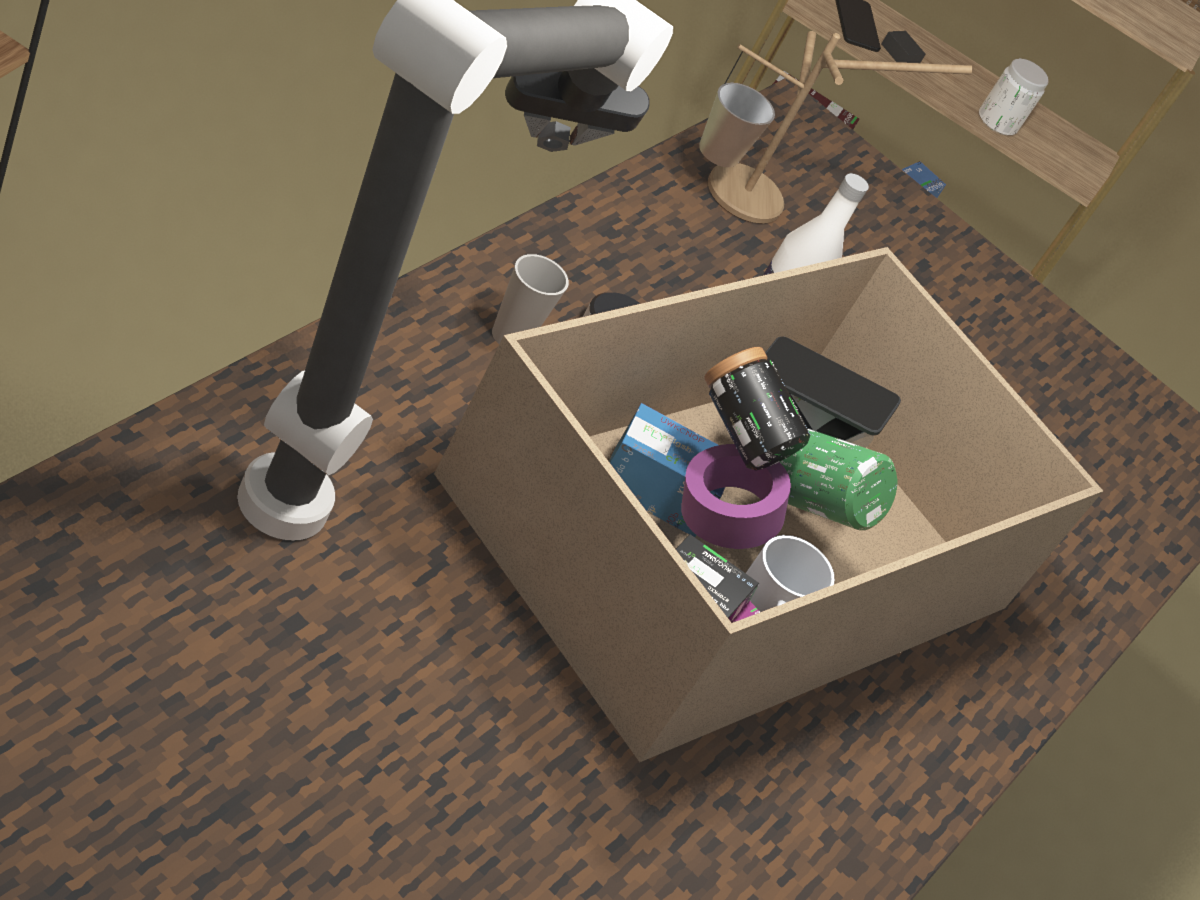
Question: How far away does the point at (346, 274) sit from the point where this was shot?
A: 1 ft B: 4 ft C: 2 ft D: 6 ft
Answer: D

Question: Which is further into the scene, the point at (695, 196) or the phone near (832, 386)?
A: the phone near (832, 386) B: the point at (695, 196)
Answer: B

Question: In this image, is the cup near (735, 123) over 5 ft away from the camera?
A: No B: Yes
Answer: B

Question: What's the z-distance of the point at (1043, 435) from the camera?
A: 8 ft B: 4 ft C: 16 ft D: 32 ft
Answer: A

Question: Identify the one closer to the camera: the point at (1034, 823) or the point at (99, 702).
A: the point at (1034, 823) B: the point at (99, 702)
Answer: B

